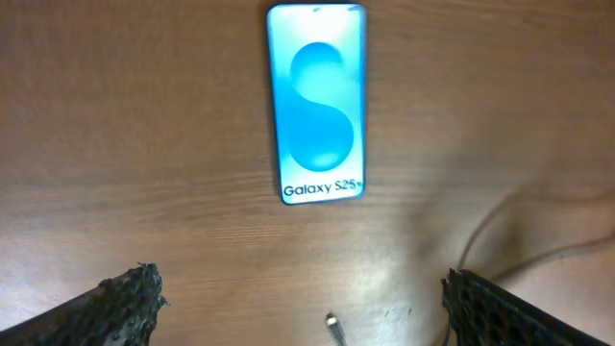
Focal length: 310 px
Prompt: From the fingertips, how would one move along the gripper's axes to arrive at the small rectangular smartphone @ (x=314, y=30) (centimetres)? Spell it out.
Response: One centimetre right, then seven centimetres up, then nineteen centimetres forward.

